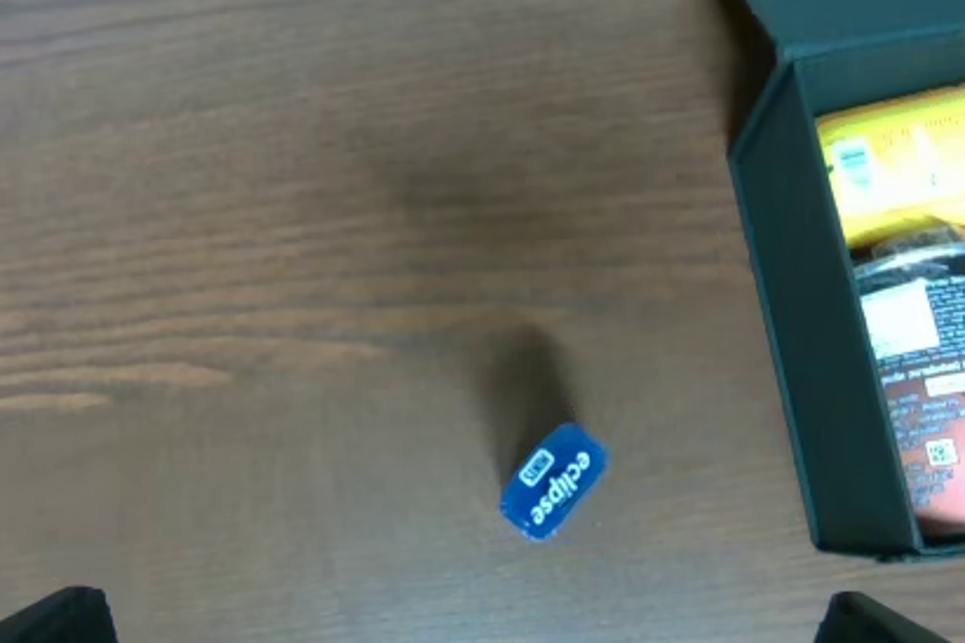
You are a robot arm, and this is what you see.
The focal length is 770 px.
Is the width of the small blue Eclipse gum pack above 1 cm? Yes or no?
yes

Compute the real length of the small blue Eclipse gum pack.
My estimate is 3.8 cm.

